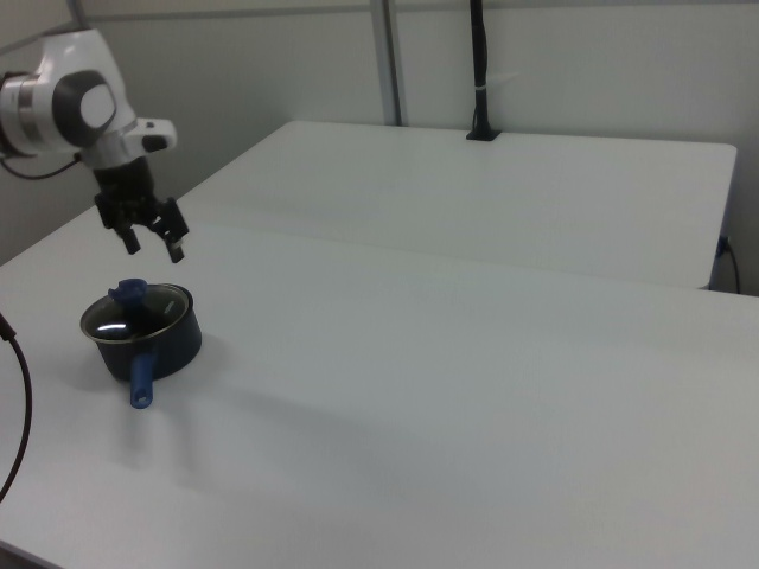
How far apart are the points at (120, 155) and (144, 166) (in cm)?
4.6
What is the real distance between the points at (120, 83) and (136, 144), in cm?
8.1
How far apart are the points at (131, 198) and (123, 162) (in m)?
0.06
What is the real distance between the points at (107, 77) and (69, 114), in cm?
10.6
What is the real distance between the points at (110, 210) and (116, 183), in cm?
11.0
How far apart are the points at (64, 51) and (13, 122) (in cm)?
10.9
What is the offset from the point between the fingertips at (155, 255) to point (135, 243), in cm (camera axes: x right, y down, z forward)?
-3.7, -1.9, 1.7
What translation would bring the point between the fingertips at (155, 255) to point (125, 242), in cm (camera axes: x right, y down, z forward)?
-4.8, -2.0, 0.0
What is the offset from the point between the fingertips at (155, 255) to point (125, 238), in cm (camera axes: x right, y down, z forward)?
-4.7, -2.5, -0.3
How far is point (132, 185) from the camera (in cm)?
101.0
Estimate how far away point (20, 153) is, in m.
0.89
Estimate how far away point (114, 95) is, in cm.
94.6
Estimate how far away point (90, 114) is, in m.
0.87
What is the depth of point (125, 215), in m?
1.06
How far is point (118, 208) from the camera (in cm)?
107.0
